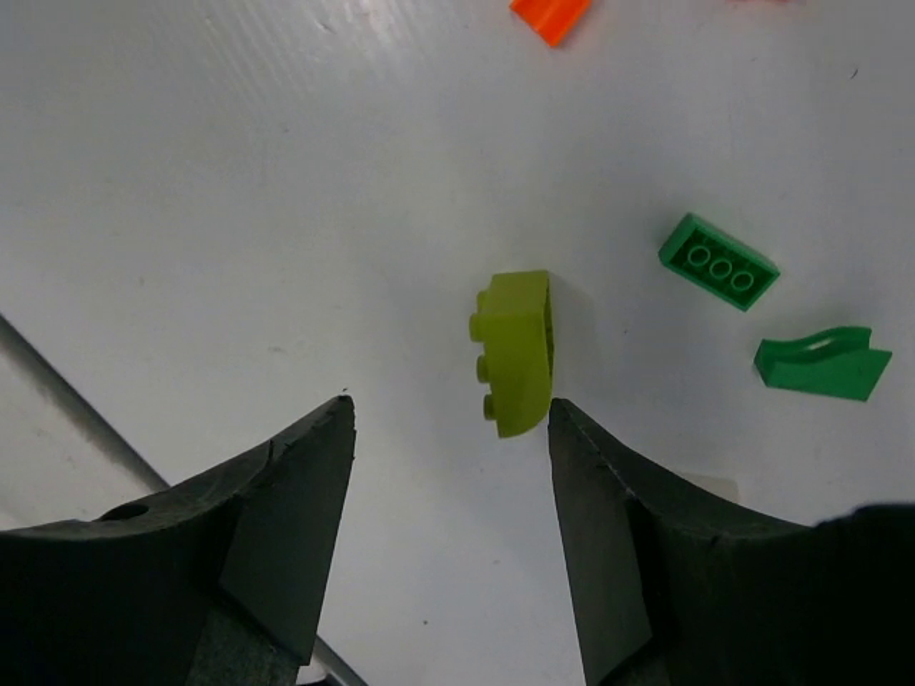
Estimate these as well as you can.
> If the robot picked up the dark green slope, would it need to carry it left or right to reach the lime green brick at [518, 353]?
left
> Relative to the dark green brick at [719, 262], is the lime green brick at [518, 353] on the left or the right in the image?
left
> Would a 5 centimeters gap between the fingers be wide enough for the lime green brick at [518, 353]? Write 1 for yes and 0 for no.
1
